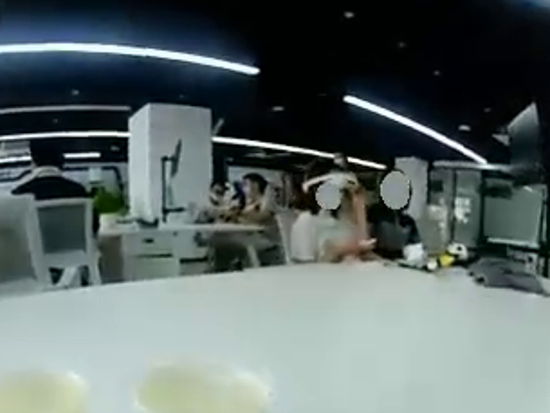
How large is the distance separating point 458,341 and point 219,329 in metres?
0.375

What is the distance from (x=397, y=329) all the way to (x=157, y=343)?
1.216ft

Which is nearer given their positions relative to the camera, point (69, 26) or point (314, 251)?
point (314, 251)

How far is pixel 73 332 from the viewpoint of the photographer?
46.9 cm

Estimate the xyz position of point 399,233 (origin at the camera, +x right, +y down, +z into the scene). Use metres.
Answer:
(0.765, 0.129, 2.267)

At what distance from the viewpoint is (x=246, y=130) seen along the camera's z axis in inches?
219.04

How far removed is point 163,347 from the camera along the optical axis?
43.9 cm

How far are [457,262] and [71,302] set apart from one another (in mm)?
1326

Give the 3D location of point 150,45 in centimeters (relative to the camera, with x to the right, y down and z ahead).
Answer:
(-115.5, -172.7, 357.4)

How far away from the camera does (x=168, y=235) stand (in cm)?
258.3

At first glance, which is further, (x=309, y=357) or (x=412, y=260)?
(x=412, y=260)

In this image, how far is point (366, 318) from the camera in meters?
0.624

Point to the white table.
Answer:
(511, 404)

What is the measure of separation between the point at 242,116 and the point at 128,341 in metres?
5.384

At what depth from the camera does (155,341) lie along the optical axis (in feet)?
1.508

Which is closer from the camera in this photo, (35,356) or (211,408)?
(211,408)

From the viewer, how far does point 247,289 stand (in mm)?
798

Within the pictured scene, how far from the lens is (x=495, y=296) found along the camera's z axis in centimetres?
88.6
